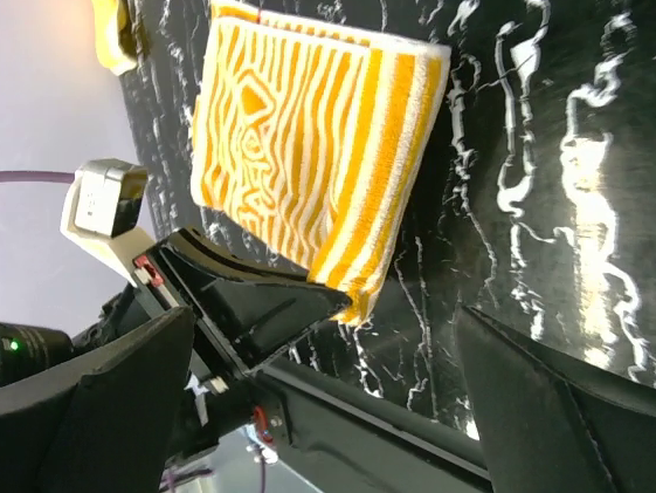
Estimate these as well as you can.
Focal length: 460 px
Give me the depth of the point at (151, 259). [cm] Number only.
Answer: 26.7
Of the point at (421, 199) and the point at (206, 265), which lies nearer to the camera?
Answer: point at (206, 265)
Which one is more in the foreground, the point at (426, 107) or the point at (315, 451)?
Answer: point at (426, 107)
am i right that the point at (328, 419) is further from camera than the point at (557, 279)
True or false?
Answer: true
